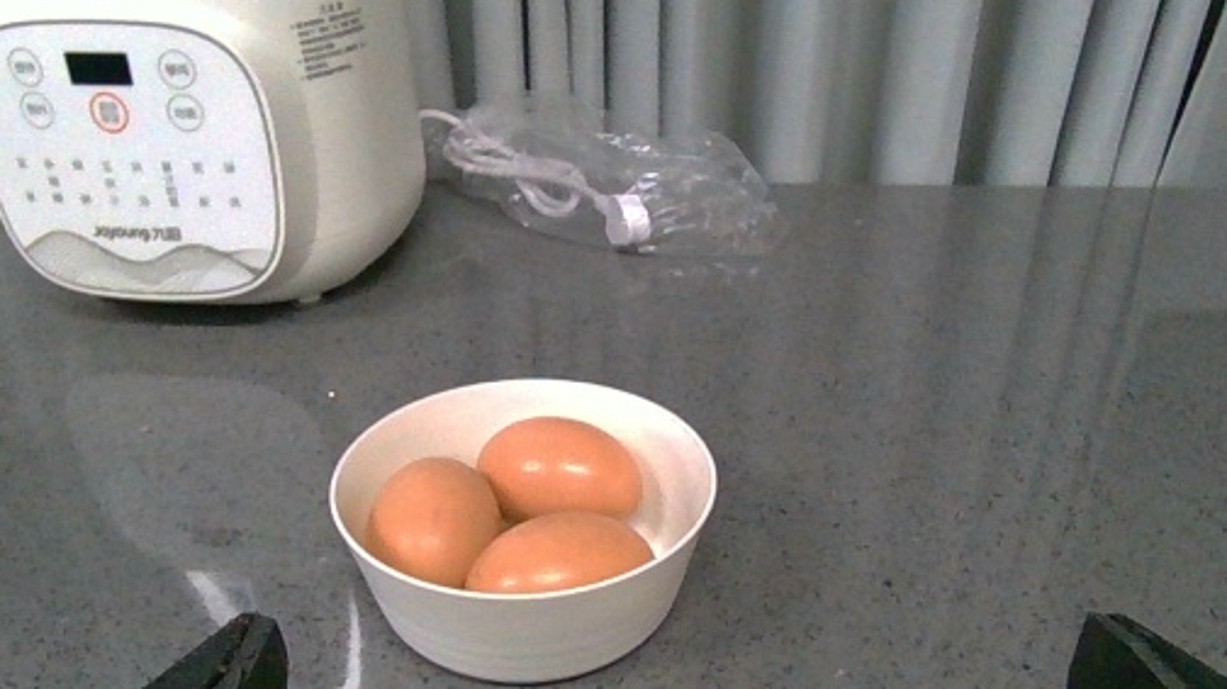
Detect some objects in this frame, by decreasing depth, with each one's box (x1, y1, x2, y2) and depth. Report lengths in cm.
clear plastic bag: [421, 95, 779, 256], 66.4 cm
white power cord: [419, 110, 650, 248], 66.4 cm
brown egg: [477, 416, 643, 521], 32.5 cm
brown egg: [365, 458, 502, 587], 29.6 cm
brown egg: [465, 511, 652, 594], 28.0 cm
white bowl: [329, 380, 718, 684], 27.2 cm

